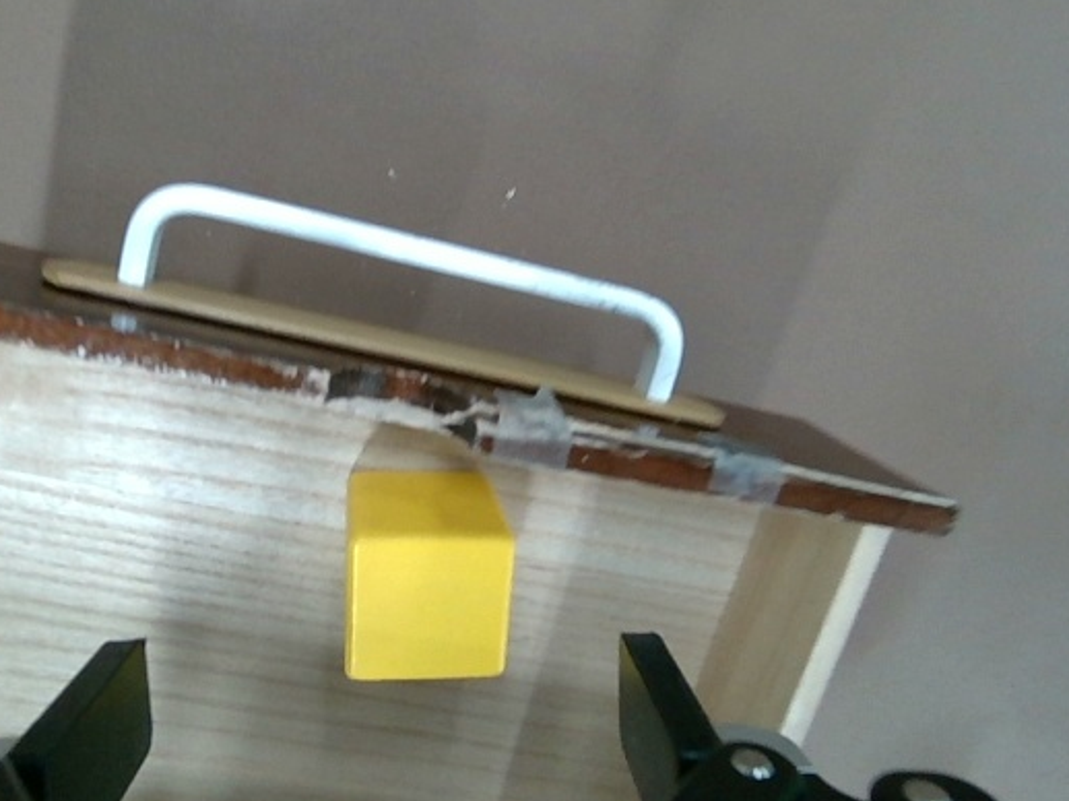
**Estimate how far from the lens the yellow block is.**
~0.224 meters

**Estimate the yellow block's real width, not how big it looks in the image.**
~0.046 meters

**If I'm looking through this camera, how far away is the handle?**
~0.214 meters

